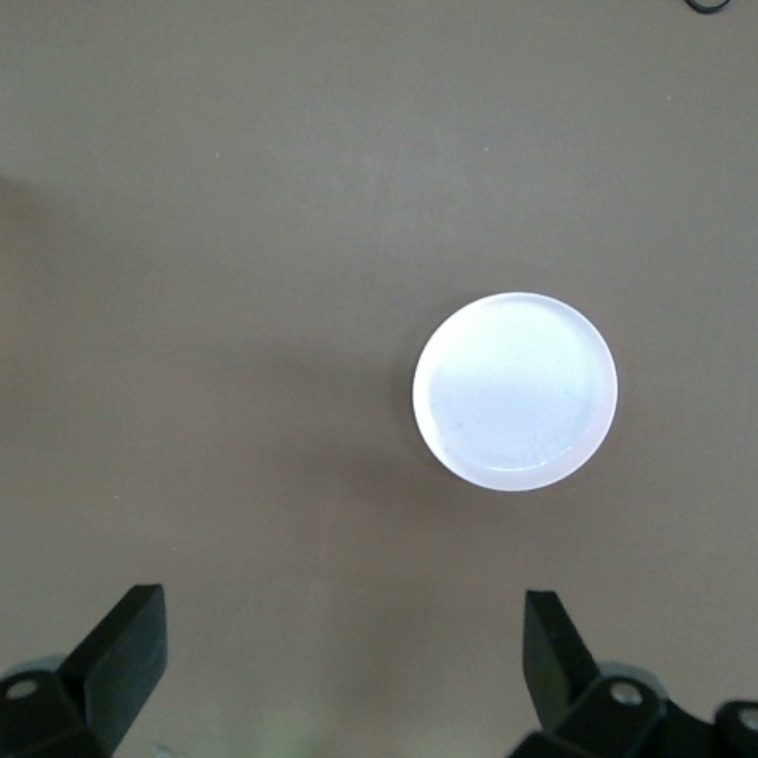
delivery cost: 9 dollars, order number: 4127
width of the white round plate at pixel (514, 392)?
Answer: My estimate is 18.7cm.
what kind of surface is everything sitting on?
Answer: it's a plain, smooth greyish-brown surface.
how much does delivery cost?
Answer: 9 dollars
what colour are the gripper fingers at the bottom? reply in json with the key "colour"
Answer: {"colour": "black"}
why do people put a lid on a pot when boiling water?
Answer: it keeps the heat in so the water boils faster.
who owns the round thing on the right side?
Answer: can't tell from the photo
